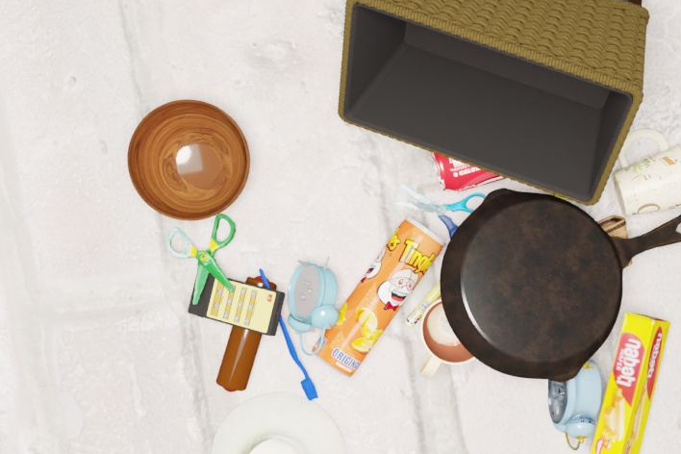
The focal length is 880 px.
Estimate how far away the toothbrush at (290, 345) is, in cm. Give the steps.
Edges: (259, 271), (314, 400)
Physical span across the line of sight ~ 18.0 cm
Apparent span = sqrt((314 - 259)**2 + (400 - 271)**2) = 140 px
Depth = focal length * physical span / apparent span = 880 * 18.0 / 140 = 113.1 cm
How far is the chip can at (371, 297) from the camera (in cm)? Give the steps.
Edges: (427, 229), (330, 366)
Physical span across the line of sight ~ 21.4 cm
Apparent span = sqrt((427 - 330)**2 + (366 - 229)**2) = 168 px
Depth = focal length * physical span / apparent span = 880 * 21.4 / 168 = 112.1 cm
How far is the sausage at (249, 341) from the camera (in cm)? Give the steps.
Edges: (269, 281), (234, 392)
Physical span across the line of sight ~ 14.9 cm
Apparent span = sqrt((269 - 234)**2 + (392 - 281)**2) = 116 px
Depth = focal length * physical span / apparent span = 880 * 14.9 / 116 = 113.0 cm
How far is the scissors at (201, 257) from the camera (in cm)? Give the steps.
Edges: (223, 213), (192, 304)
Physical span across the line of sight ~ 12.2 cm
Apparent span = sqrt((223 - 192)**2 + (304 - 213)**2) = 96 px
Depth = focal length * physical span / apparent span = 880 * 12.2 / 96 = 111.8 cm
